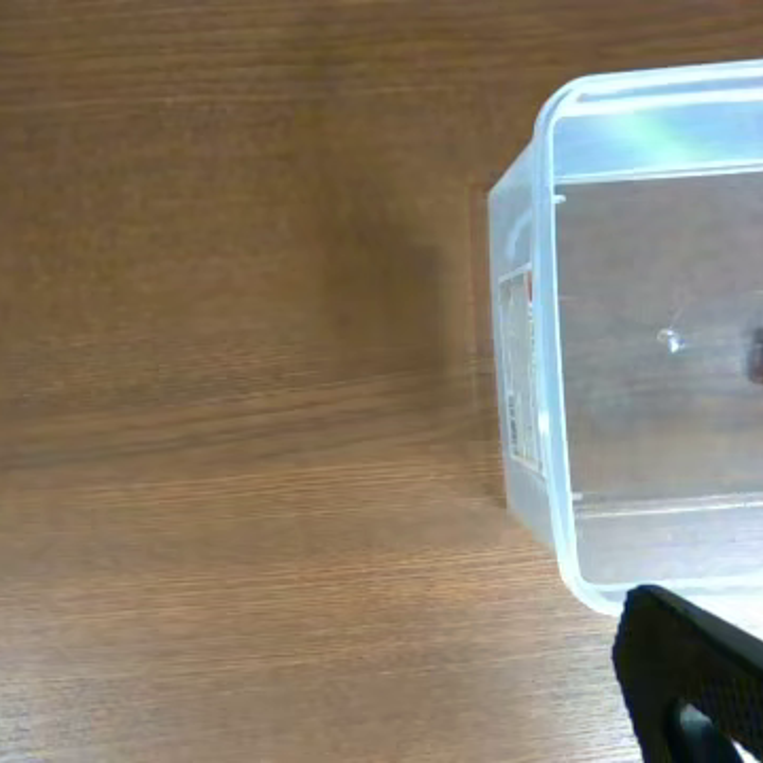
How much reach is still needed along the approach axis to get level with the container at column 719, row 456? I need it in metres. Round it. 0.21 m.
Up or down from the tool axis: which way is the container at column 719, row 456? It's down in the gripper's frame.
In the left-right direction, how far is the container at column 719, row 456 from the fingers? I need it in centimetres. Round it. Roughly 21 cm to the right.
